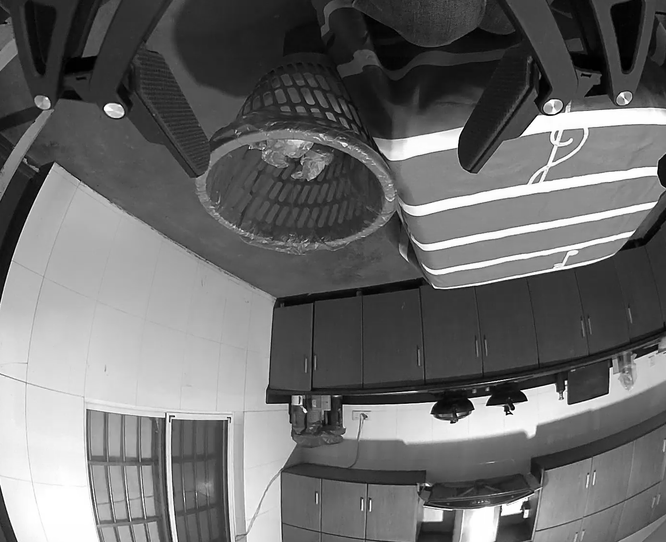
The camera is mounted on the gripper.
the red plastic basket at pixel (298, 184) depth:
54 centimeters
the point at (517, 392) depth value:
164 centimeters
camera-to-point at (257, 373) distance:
209 centimeters
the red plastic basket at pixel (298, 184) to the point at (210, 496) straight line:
223 centimeters
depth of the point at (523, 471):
159 centimeters
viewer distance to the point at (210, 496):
158 centimeters
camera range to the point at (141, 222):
135 centimeters
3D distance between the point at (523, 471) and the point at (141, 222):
313 centimeters
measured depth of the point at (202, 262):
176 centimeters
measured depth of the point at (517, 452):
169 centimeters
